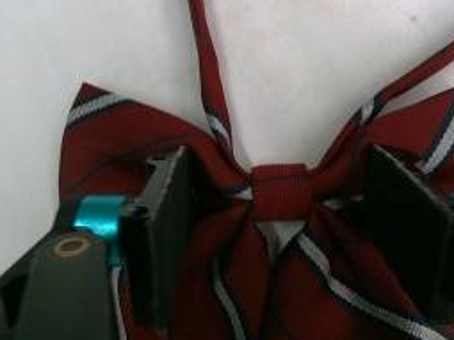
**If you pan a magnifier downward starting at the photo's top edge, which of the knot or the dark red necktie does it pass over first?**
The knot

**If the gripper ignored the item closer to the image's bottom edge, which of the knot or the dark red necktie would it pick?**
The knot

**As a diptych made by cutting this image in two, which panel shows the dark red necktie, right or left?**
Right

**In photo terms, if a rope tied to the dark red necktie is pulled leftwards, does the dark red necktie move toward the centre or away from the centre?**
Toward the centre

